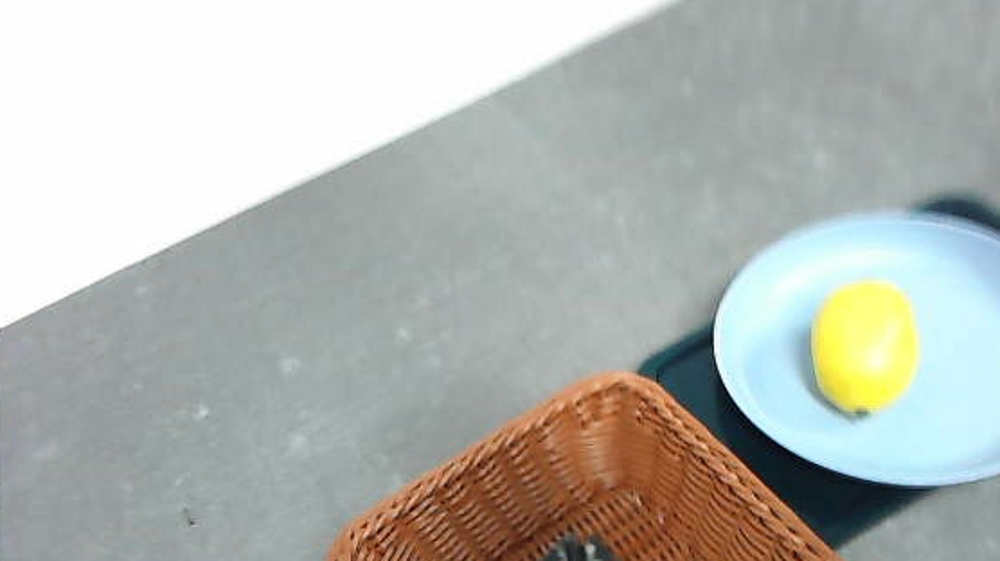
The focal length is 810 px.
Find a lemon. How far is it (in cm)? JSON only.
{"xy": [866, 344], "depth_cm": 44.4}
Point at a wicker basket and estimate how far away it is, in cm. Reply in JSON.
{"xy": [607, 461], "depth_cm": 46.0}
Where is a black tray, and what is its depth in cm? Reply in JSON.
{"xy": [839, 506], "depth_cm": 44.0}
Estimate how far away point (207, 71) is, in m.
0.614
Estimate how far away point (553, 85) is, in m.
0.748
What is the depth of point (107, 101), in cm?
58.8
